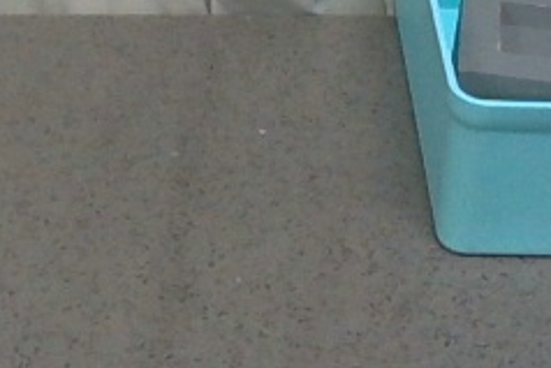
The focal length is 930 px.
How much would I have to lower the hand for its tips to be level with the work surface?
The tips are 26.3 centimeters up.
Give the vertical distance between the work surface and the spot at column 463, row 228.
Its height is 2.0 centimeters.
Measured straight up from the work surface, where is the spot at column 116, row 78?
It's 0.0 centimeters up.
